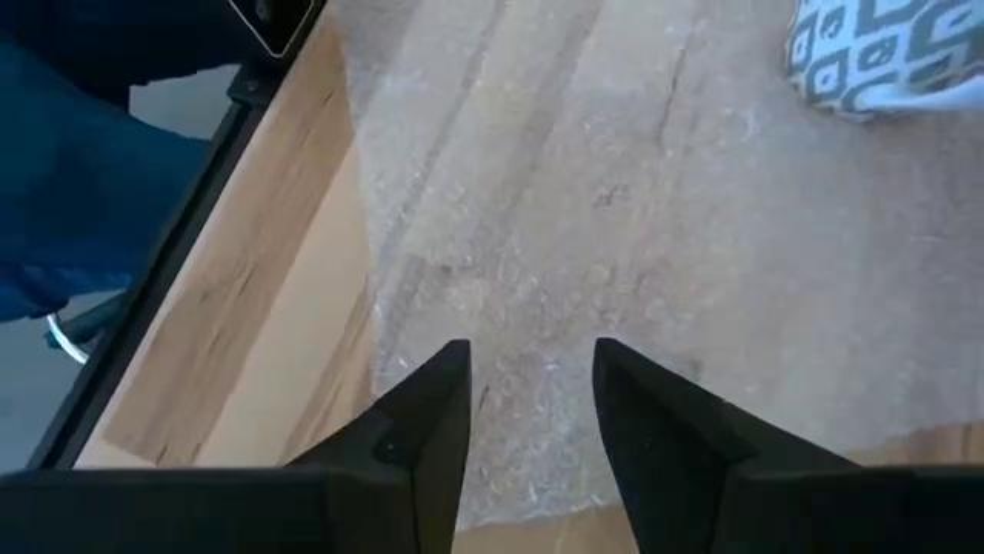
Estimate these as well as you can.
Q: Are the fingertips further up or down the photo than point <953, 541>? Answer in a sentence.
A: The fingertips are further up in the photo.
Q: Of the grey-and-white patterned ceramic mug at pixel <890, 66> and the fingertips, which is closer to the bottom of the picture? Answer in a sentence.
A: The fingertips are nearer the bottom of the picture than the grey-and-white patterned ceramic mug at pixel <890, 66>.
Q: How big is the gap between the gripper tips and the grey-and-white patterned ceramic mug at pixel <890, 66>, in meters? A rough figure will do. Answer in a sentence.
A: The distance from the fingertips to the grey-and-white patterned ceramic mug at pixel <890, 66> is 0.17 m.
